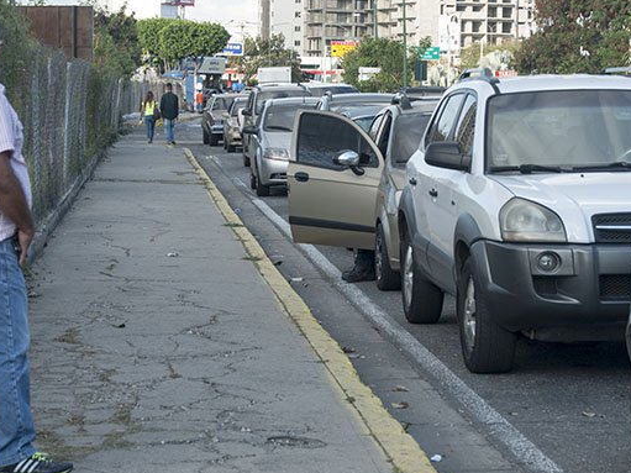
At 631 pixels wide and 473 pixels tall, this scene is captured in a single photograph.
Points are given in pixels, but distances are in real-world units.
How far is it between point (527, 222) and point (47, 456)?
11.3 feet

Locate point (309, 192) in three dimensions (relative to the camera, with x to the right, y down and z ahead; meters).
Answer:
(-0.06, -0.40, 14.08)

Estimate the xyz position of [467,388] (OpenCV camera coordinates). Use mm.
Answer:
(884, 884, 9136)

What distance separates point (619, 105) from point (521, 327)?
6.77ft

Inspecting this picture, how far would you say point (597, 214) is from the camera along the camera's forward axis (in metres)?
8.83

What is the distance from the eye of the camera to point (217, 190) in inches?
1054

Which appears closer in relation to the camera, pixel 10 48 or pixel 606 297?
pixel 606 297

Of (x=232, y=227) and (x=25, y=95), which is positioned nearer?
(x=25, y=95)

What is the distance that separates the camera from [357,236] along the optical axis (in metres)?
14.0

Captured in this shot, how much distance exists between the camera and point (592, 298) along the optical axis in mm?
8736

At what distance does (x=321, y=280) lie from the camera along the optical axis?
14.8 metres

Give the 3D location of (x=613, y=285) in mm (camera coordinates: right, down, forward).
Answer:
(1663, 276, 8765)

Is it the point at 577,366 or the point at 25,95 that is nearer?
the point at 577,366

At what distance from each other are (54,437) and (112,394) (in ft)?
3.62

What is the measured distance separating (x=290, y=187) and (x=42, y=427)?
23.3ft

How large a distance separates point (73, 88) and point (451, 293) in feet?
51.2

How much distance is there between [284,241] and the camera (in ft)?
62.2

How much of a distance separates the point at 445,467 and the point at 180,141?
47.4 metres

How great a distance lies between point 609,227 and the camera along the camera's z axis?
8.79 meters

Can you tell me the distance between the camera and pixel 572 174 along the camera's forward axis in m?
9.48

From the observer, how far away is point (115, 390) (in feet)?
27.6

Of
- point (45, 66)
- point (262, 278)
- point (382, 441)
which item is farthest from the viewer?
point (45, 66)

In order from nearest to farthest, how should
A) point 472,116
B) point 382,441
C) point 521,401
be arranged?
point 382,441
point 521,401
point 472,116
